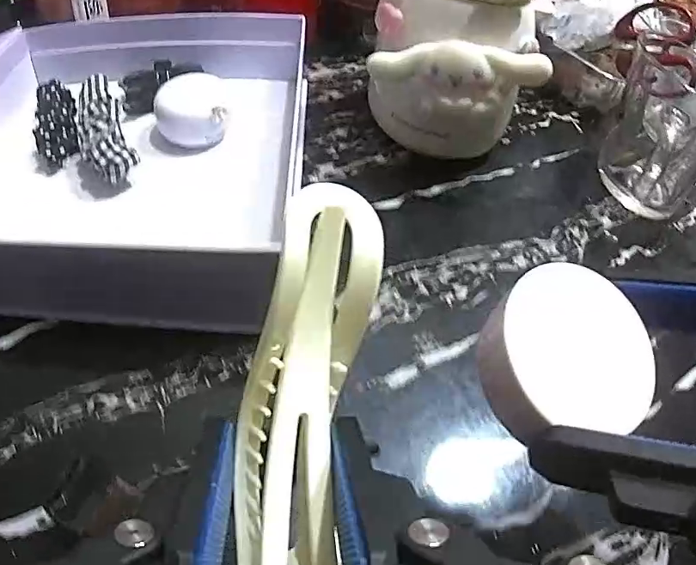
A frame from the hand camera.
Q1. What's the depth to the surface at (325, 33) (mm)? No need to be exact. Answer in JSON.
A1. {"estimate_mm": 424}

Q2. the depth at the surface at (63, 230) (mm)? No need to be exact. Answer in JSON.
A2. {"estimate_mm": 270}

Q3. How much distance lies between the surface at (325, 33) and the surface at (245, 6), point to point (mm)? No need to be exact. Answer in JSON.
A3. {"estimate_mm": 91}

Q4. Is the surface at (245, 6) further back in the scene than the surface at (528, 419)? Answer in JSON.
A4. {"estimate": true}

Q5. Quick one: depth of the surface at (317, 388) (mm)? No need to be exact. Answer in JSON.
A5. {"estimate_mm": 110}

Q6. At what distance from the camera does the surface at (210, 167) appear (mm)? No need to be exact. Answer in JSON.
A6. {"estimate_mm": 312}

